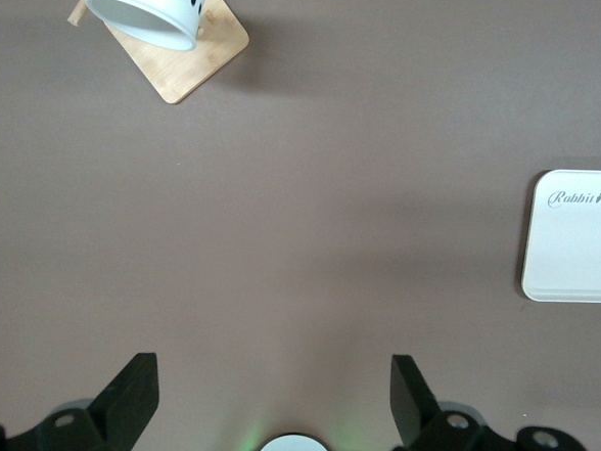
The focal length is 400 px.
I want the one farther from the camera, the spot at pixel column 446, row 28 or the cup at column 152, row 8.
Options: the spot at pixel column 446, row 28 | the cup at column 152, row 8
the spot at pixel column 446, row 28
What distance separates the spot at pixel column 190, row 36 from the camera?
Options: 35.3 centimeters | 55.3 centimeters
35.3 centimeters
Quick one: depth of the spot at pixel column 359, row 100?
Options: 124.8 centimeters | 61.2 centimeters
61.2 centimeters
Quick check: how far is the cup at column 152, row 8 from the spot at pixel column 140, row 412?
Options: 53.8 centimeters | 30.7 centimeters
30.7 centimeters
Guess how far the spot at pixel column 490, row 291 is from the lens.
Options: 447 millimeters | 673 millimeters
673 millimeters
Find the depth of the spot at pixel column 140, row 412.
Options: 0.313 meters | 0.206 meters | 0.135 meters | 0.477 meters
0.135 meters
